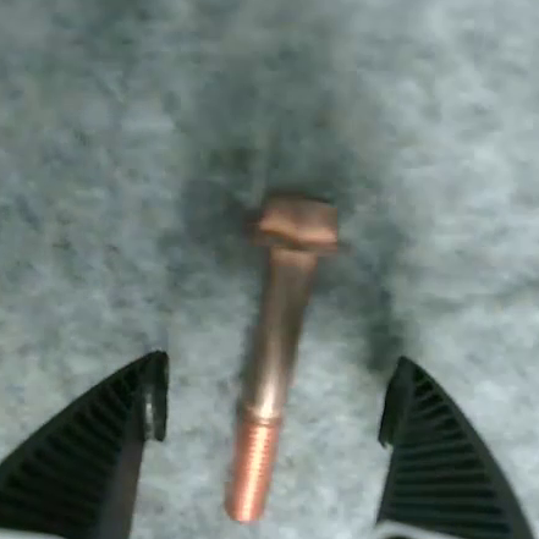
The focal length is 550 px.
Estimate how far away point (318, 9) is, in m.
0.108
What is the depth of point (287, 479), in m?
0.130
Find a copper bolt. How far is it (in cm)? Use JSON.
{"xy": [280, 339], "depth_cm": 11.8}
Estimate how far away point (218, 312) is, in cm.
12.0
